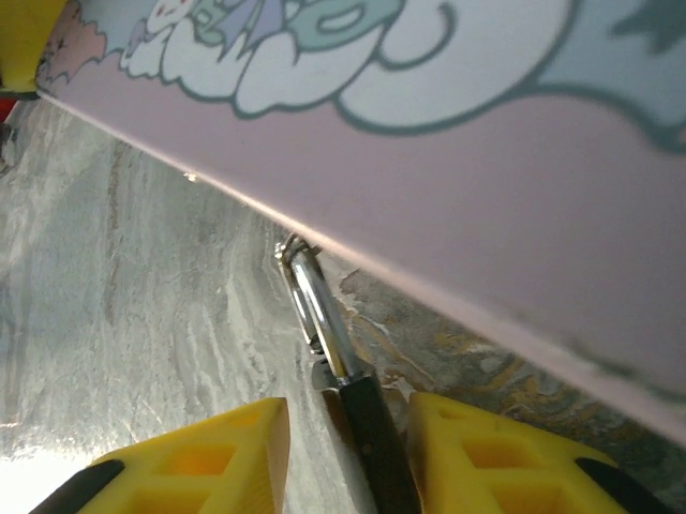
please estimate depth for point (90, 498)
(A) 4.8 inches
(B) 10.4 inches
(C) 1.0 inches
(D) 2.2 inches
(D)
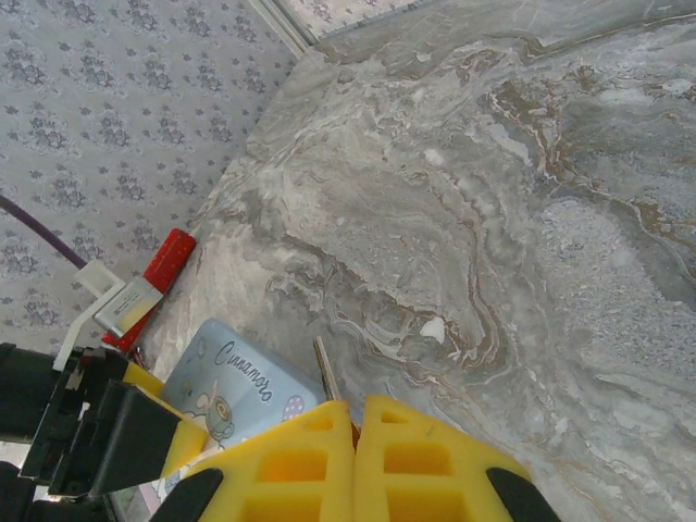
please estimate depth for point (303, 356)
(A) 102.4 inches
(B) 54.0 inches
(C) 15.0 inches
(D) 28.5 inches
(C)
